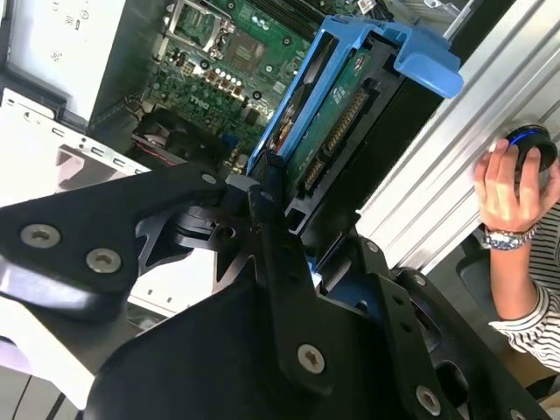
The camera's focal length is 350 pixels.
Q1. How much distance separates the camera from the disk at [337, 115]? No need to be exact.
A1. approximately 120 millimetres

Q2. If you stretched a string from the disk at [337, 115] straight to the point at [449, 158], how long would it be? No need to be exact.
A2. approximately 452 millimetres

Q3. Camera-to-point at [488, 29] range? No need to be exact.
A3. approximately 263 millimetres

Q4. How far from the camera would you say the point at [512, 29] is? No need to be exact.
A4. approximately 417 millimetres

